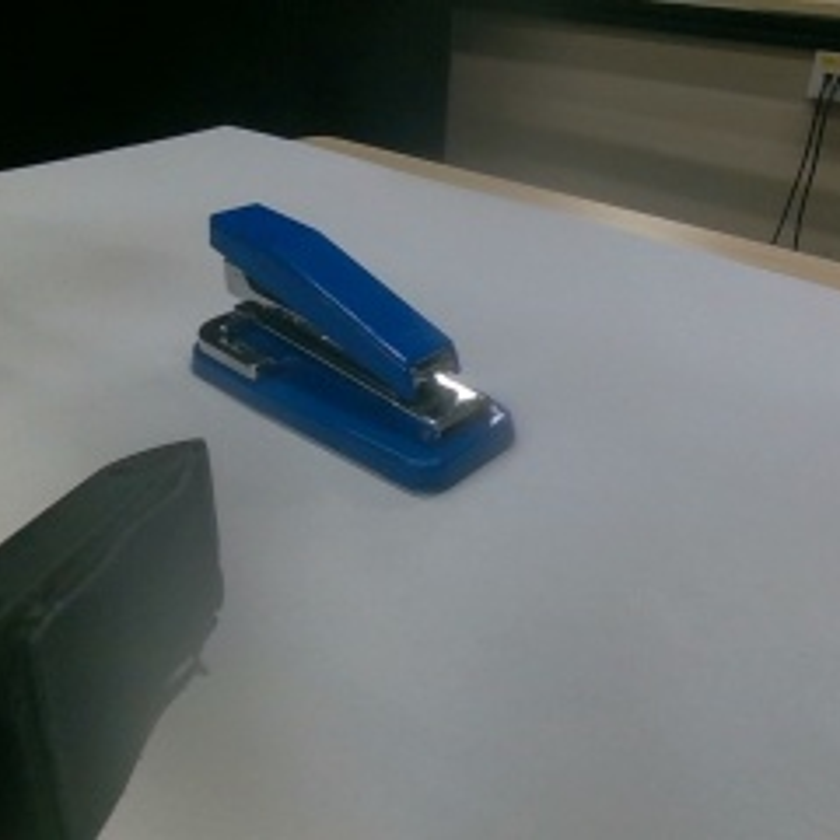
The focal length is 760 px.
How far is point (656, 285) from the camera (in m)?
0.393
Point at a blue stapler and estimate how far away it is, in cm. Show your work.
Position in the image: (323, 351)
Opposite edges: (304, 430), (384, 287)
Size in pixels = √((384 - 304)² + (430 - 287)²) = 164 px
True size ≈ 5.7 cm
Depth = focal length × true size / size in pixels = 760 × 5.7 / 164 = 26.4 cm
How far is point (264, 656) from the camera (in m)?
0.187
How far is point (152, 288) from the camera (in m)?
0.369
